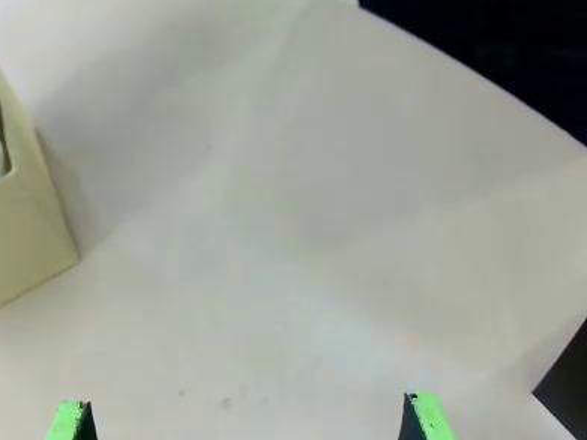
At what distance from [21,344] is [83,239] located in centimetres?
8.5

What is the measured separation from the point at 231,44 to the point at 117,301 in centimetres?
26.9

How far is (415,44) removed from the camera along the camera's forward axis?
17.99 inches

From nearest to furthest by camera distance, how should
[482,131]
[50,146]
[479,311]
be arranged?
[479,311], [482,131], [50,146]

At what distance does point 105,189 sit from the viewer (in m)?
0.386

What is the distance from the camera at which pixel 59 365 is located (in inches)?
11.85

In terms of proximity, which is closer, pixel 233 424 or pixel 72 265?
pixel 233 424

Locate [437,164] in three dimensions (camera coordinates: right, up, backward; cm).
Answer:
(9.9, 3.9, -36.9)

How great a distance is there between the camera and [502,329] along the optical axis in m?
0.290

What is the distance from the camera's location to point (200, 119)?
1.386 feet

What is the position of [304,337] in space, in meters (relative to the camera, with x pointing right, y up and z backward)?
(0.006, -0.064, -0.299)

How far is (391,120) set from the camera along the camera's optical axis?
39.9cm

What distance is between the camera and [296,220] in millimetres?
350

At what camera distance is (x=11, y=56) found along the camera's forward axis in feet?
1.767

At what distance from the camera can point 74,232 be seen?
1.196 feet

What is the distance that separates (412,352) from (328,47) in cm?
28.5

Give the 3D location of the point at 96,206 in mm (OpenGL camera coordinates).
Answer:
(-140, 11, -377)

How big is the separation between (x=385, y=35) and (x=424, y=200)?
0.191 m

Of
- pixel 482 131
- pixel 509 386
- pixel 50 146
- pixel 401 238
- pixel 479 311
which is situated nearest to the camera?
pixel 509 386

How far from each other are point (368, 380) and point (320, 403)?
28 millimetres

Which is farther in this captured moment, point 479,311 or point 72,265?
point 72,265

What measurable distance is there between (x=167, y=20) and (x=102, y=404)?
39.5 centimetres

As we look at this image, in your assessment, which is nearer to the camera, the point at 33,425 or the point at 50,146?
the point at 33,425
